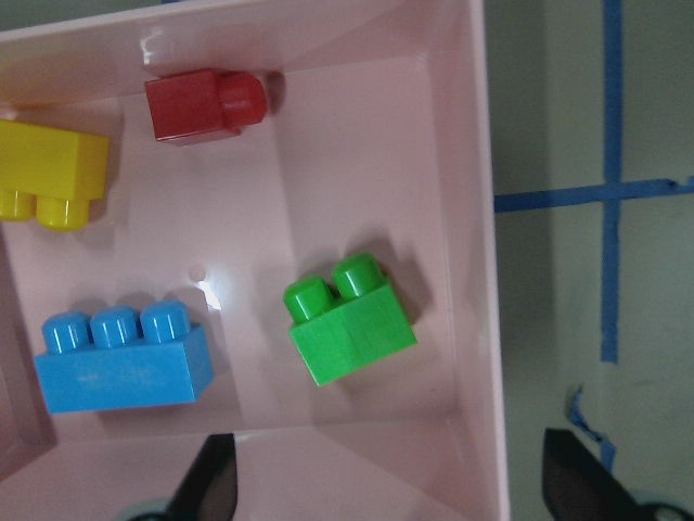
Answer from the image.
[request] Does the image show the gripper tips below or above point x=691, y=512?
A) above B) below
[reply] A
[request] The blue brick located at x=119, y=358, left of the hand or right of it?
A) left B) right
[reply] A
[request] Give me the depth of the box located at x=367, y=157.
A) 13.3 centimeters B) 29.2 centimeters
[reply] B
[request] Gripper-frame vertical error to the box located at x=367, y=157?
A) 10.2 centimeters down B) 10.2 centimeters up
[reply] B
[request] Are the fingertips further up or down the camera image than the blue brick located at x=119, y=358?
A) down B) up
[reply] A
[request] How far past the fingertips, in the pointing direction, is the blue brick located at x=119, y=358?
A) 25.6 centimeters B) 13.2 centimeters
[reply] B
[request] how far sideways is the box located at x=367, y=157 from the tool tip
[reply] 0.2 centimeters left
